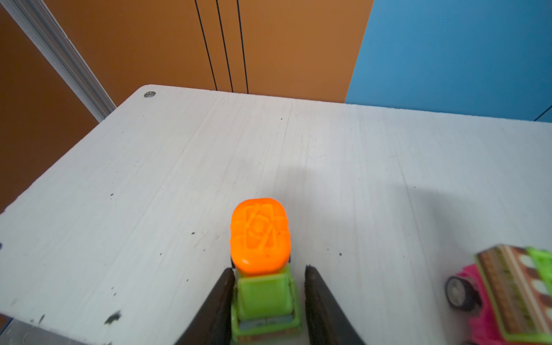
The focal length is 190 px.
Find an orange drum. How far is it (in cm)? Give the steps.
Position in the image: (259, 237)
Endpoints: (230, 239), (289, 234)
Apparent span = √((289 - 230)² + (239 - 234)²) = 59 px
Physical span ≈ 2.4 cm
Distance = focal length × physical span / apparent span = 190 × 2.4 / 59 = 7.7 cm
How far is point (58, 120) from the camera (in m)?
0.45
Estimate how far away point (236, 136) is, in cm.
16.7
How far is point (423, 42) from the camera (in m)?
0.29
